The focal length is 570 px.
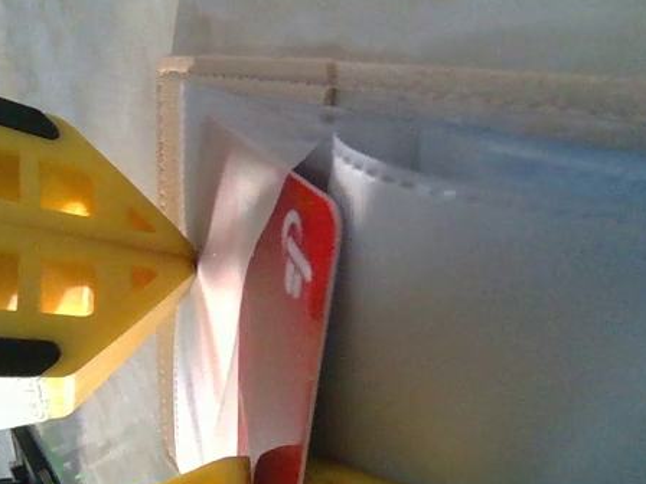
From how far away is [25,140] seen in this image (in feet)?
0.317

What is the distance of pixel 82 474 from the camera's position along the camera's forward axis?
273mm

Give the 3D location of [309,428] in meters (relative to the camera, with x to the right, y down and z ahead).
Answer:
(-0.002, 0.025, 0.074)

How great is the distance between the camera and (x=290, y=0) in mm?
90

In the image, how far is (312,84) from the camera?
0.089 m

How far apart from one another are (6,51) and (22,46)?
3.0 cm

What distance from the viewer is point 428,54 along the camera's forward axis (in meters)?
0.072

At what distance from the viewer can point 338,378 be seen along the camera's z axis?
0.078 m

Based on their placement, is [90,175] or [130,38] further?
[130,38]

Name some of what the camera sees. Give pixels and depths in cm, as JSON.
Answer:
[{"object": "red credit card", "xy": [300, 310], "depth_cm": 7.3}, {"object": "card holder", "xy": [459, 81], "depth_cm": 6.9}]

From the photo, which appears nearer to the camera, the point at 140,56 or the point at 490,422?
the point at 490,422

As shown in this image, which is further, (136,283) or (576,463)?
(136,283)

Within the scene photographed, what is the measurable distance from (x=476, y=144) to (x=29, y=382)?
71 millimetres

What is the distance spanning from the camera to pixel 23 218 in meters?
0.089

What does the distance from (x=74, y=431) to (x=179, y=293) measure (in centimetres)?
20.5

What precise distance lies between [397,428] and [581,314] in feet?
0.096

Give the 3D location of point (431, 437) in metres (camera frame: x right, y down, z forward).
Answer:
(0.014, 0.024, 0.071)

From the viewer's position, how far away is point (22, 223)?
8.8cm
